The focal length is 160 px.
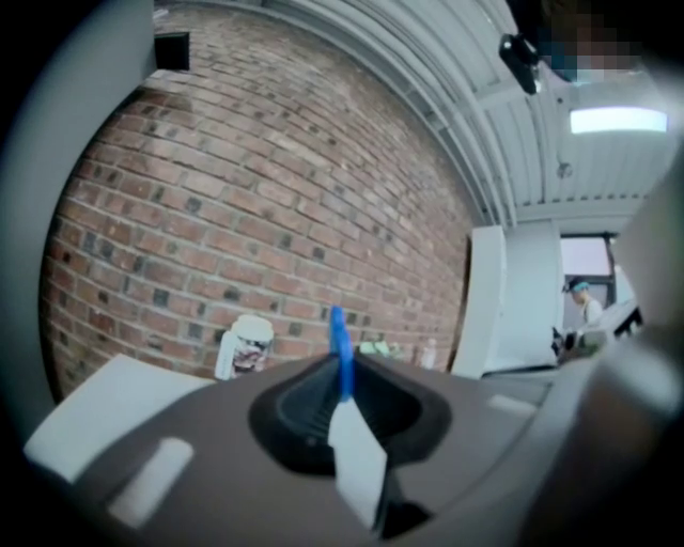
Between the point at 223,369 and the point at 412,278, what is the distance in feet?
2.522

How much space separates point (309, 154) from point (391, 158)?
44.4 centimetres

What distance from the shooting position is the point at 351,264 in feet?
1.772

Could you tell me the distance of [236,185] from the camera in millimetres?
340

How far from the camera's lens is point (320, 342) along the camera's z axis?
0.479 metres

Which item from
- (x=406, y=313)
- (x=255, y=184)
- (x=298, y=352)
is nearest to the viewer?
(x=255, y=184)

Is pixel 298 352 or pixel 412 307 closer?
pixel 298 352

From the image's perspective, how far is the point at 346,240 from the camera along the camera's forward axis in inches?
20.83

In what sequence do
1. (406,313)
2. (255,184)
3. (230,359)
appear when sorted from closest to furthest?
(230,359), (255,184), (406,313)

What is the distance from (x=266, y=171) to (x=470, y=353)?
159.8cm

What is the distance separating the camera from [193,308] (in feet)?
0.970

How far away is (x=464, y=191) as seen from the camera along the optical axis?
1.346m

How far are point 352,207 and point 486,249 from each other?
1304mm

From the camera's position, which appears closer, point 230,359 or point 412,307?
point 230,359

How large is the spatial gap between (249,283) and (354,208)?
41.1 centimetres

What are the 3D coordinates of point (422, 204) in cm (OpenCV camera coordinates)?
(44.3, -38.6, 80.7)

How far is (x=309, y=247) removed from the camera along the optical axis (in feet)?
1.504

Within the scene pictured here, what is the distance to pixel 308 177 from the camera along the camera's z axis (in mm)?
448

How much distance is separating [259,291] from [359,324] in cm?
35.6

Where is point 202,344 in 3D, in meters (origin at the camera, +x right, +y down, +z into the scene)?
(-0.343, 0.173, 0.302)

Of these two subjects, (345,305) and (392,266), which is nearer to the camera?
(345,305)

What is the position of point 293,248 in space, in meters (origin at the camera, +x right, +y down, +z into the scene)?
(-0.137, -0.070, 0.432)

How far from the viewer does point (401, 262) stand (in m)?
0.692
